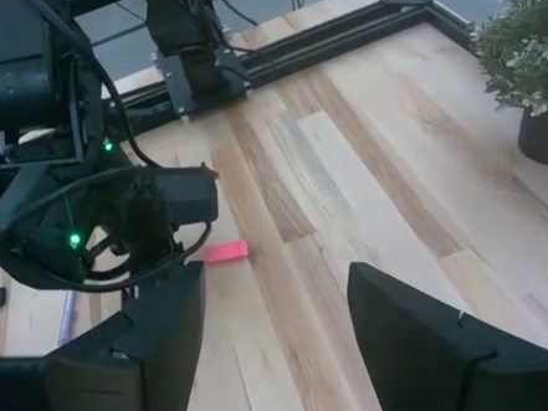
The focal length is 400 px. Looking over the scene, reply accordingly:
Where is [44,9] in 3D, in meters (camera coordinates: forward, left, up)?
(0.246, 0.148, 0.126)

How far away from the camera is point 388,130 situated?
538mm

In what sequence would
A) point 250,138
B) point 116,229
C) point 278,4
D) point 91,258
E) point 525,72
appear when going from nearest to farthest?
point 91,258, point 116,229, point 525,72, point 250,138, point 278,4

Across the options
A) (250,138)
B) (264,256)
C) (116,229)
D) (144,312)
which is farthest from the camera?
(250,138)

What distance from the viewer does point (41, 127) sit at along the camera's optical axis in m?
0.26

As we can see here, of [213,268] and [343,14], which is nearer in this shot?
[213,268]

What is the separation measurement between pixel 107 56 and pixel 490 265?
2759 mm

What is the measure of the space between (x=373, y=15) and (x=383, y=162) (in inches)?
12.30

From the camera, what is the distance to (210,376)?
38.3 centimetres

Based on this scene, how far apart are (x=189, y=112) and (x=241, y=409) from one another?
42.3 cm

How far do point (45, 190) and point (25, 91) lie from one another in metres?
0.07

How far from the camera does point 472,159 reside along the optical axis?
19.19 inches

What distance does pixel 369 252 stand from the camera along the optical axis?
1.432ft

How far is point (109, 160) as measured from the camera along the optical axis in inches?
11.92

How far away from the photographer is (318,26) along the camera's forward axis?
684mm

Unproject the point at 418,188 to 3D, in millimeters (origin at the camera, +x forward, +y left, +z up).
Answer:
(476, -163, 20)

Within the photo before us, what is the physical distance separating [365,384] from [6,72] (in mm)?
368

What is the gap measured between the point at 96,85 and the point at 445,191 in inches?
14.83

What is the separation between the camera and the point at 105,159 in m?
0.29

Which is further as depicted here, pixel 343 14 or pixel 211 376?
pixel 343 14

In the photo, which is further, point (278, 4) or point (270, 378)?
point (278, 4)

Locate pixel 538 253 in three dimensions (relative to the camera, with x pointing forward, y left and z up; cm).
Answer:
(40.7, -25.3, -4.7)

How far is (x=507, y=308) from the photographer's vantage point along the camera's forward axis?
381 millimetres
